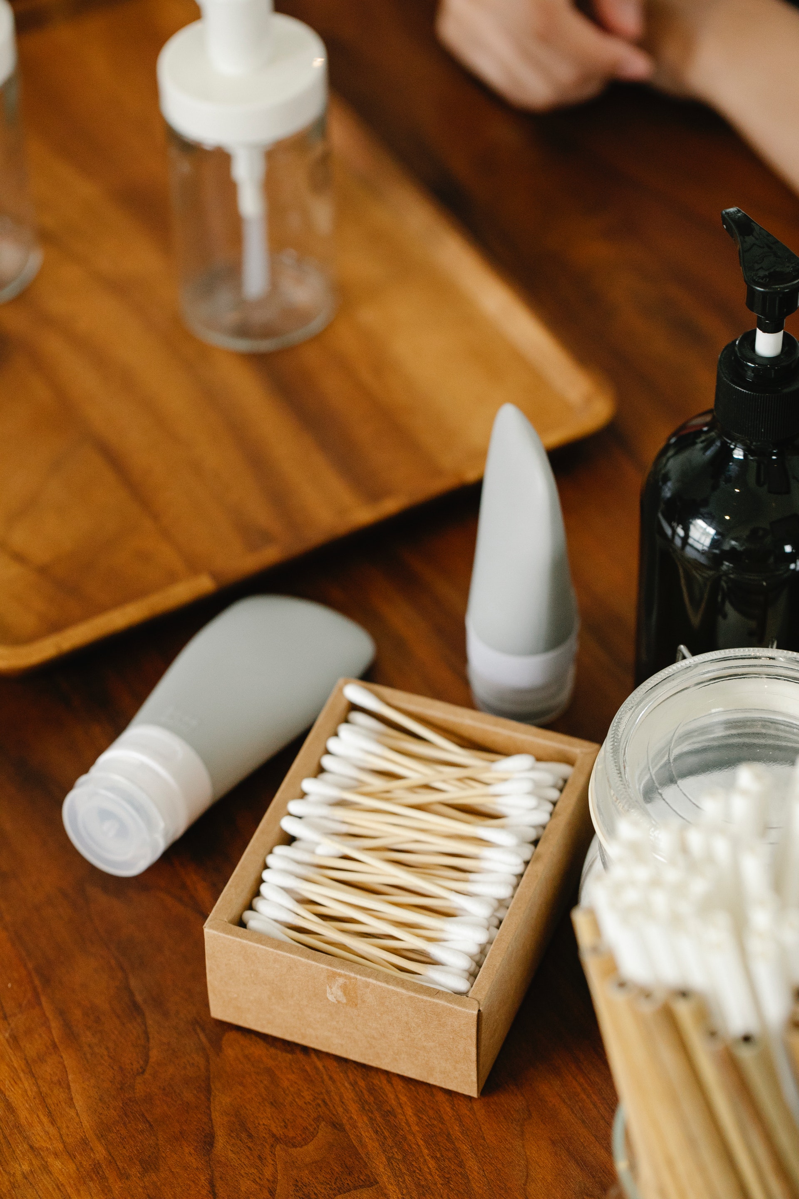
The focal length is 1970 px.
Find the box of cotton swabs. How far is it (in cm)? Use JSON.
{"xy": [403, 885], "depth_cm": 51.0}
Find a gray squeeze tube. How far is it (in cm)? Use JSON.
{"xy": [211, 725], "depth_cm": 55.7}
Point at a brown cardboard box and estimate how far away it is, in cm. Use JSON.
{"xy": [381, 996], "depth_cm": 48.2}
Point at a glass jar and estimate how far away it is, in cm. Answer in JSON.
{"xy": [254, 239], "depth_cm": 71.0}
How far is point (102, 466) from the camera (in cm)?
65.0
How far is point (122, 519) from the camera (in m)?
0.631
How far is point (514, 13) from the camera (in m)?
0.785
